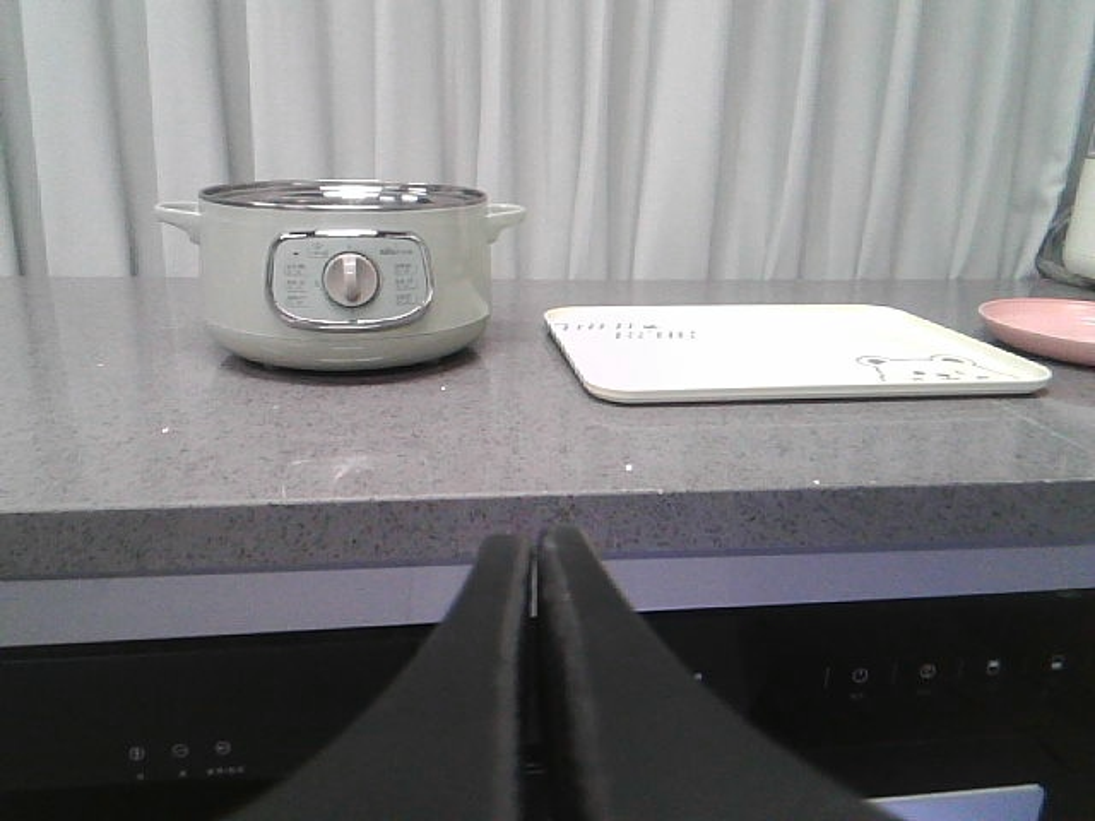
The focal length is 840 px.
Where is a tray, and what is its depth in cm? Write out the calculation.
Position in the image: (628, 351)
Edge pixels: (565, 355), (1000, 349)
Apparent size = sqrt((1000 - 565)^2 + (355 - 349)^2) = 435 px
Real size ≈ 38.5 cm
Depth = focal length * real size / apparent size = 840 * 38.5 / 435 = 74.3 cm
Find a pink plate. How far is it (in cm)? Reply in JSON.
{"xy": [1066, 342], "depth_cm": 73.3}
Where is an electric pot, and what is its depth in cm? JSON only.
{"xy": [329, 274], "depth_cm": 61.3}
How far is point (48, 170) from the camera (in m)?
1.00
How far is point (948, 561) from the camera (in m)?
0.54
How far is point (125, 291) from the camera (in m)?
0.95
